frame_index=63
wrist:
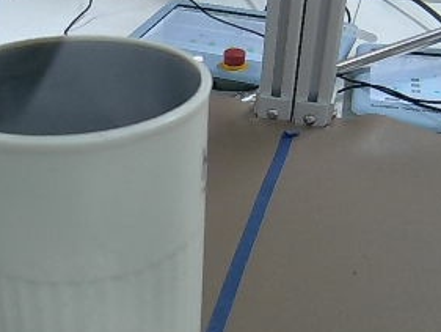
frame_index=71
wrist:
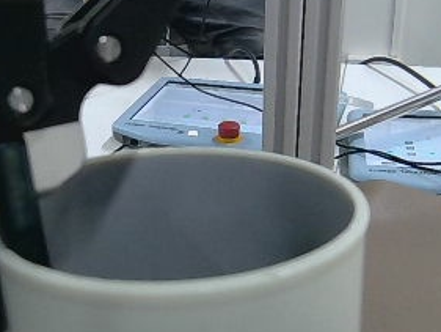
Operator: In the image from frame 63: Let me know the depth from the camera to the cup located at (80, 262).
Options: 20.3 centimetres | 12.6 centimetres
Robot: 20.3 centimetres
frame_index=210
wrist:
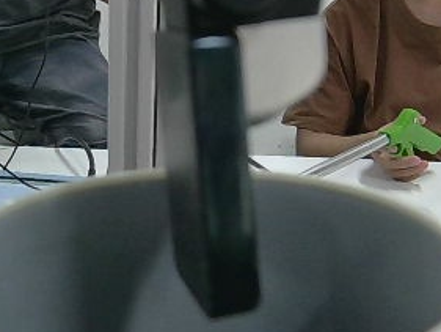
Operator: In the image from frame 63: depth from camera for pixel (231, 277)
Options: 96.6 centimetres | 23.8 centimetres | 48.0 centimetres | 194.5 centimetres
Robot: 48.0 centimetres
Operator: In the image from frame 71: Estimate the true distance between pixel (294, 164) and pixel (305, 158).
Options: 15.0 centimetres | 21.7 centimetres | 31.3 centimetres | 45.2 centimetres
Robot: 45.2 centimetres
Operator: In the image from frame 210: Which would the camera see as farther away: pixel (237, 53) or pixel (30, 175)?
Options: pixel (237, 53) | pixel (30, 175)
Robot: pixel (30, 175)
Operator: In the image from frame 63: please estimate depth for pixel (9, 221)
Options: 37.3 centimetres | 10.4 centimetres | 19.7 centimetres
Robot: 19.7 centimetres
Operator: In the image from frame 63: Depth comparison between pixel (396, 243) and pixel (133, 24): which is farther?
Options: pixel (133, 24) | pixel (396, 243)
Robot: pixel (133, 24)
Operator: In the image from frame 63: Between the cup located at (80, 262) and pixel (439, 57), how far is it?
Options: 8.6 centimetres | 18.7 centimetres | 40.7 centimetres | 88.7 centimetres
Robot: 88.7 centimetres
